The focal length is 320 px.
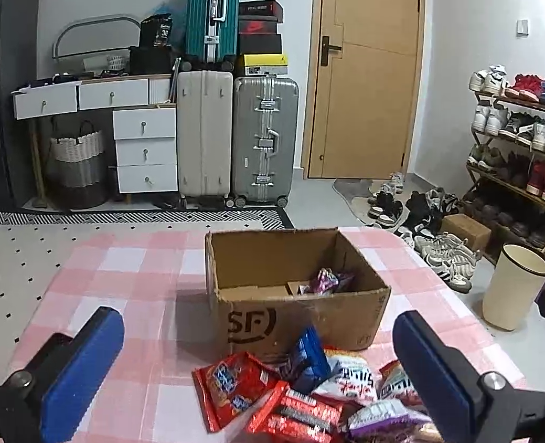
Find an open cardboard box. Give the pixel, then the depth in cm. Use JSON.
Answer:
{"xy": [298, 308], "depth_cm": 35.0}

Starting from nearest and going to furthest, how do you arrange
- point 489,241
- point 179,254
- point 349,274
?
point 349,274 < point 179,254 < point 489,241

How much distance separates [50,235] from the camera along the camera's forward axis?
1404 mm

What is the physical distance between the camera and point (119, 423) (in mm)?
273

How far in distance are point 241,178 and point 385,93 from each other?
1391 mm

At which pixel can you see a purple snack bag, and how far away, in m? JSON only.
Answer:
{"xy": [330, 280], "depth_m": 0.451}

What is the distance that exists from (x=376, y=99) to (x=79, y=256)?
2350mm

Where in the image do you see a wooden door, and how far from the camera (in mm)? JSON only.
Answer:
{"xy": [366, 72], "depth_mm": 2188}

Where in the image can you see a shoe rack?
(524, 151)

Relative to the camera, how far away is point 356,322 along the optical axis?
0.38 metres

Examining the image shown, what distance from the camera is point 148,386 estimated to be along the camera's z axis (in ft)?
1.07

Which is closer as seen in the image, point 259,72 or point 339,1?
point 259,72

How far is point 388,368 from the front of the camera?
0.34m

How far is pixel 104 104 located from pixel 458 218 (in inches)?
78.98

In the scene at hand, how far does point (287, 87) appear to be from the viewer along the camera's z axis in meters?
1.63

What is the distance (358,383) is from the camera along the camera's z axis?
1.026 ft

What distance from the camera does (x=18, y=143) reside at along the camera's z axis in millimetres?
1516

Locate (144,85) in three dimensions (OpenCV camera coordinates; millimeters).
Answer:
(-673, -720, 1510)

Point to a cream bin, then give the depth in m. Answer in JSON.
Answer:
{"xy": [513, 287], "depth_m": 0.953}

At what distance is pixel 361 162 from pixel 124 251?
224.8 cm

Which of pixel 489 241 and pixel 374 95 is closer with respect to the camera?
pixel 489 241

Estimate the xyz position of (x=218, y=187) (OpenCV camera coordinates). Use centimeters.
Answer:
(-30.7, -19.8, 183.7)
